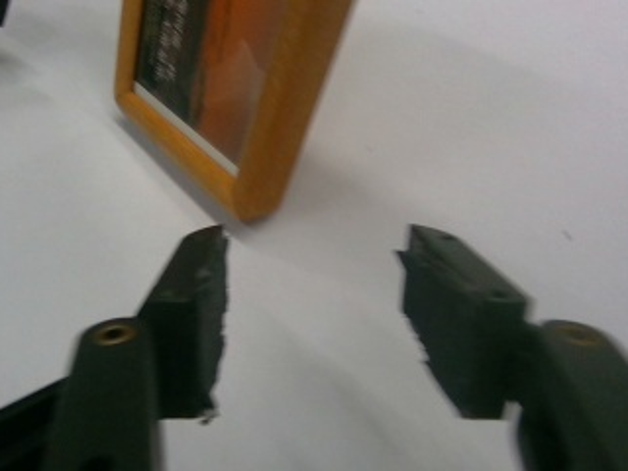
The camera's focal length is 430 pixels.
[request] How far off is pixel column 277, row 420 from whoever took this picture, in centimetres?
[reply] 13.7 cm
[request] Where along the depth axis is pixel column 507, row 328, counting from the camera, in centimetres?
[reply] 7.3 cm
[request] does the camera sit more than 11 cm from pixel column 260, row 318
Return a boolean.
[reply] True
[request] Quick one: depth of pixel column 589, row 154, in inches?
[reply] 8.5 in
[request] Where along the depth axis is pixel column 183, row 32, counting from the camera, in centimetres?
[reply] 19.0 cm
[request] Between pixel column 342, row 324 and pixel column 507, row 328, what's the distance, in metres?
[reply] 0.089 m
